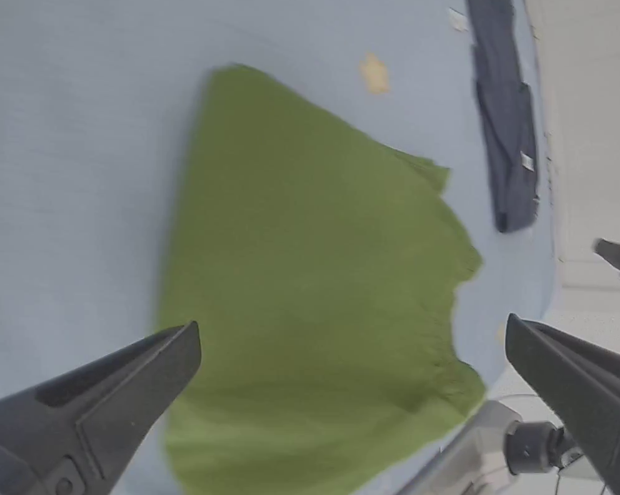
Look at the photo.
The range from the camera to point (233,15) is 16.3 centimetres.
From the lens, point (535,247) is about 59.4 centimetres away.
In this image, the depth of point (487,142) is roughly 40.1 centimetres.
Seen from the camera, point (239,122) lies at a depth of 15.3 centimetres.
